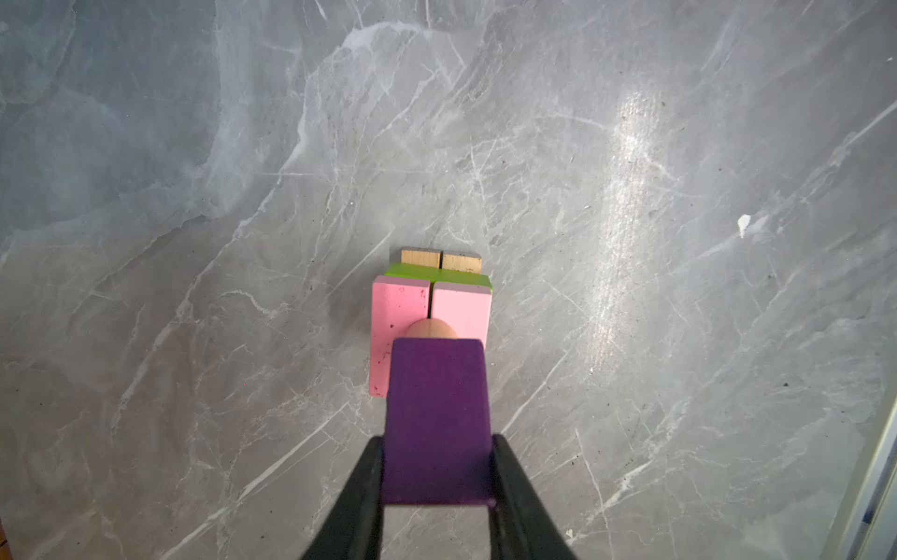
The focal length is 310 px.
the purple block breadth: 29 millimetres.
the purple block range from camera: 87 millimetres.
